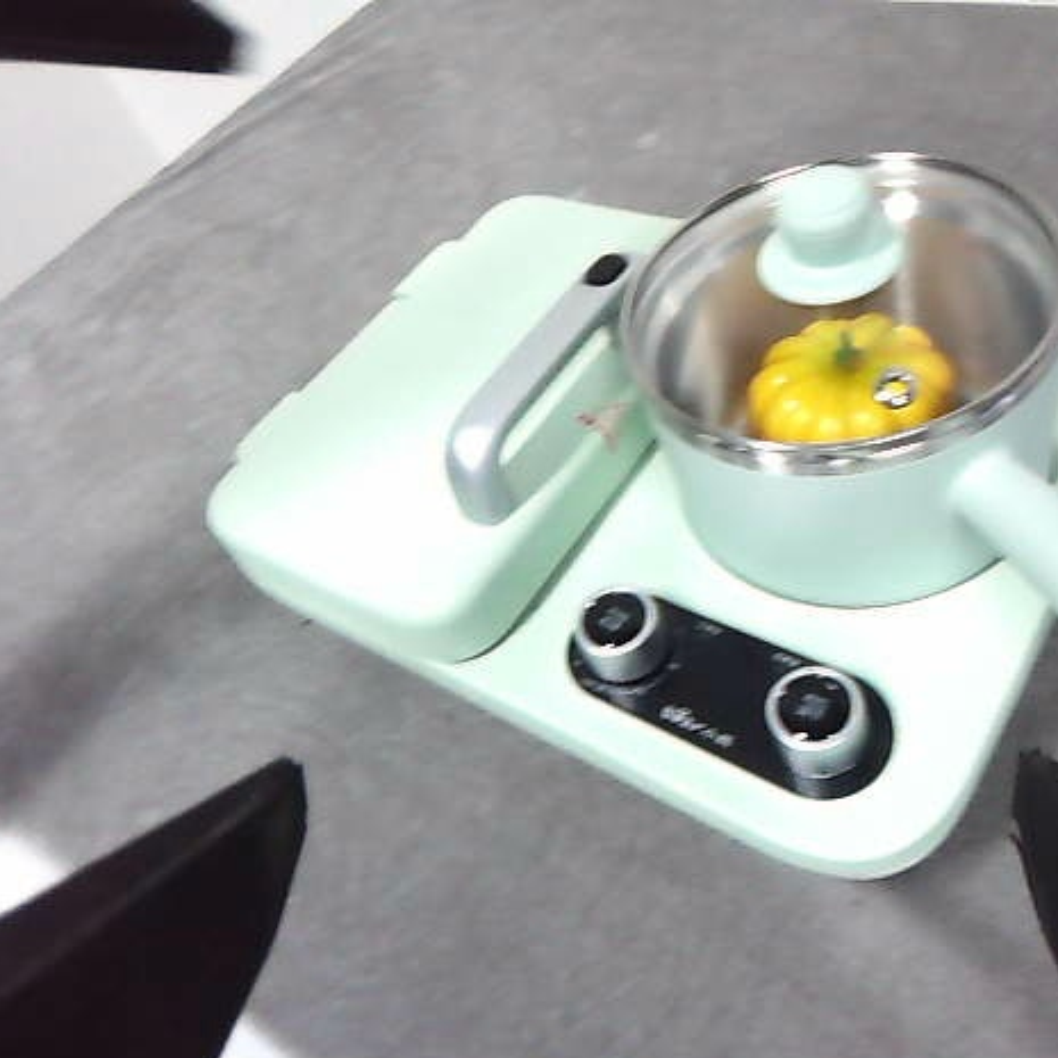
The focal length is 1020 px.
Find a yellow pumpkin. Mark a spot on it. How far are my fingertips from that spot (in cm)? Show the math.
Where the fingertips would meet: at (663, 789), depth ≈ 12.3 cm
Yellow pumpkin: at (861, 376), depth ≈ 39.3 cm
Ahead = object depth − fingertip depth = 39.3 − 12.3 = 27.0 cm
Right of the fingertips ≈ 7.8 cm
Down from the fingertips ≈ -9.3 cm
Distance = √(ahead² + right² + down²) = √(27.0² + 7.8² + (-9.3)²) = 29.6 cm
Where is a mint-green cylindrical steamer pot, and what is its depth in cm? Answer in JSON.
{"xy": [897, 517], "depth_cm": 34.5}
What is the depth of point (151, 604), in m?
0.564
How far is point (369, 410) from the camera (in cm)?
47.4
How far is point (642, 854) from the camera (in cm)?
40.9
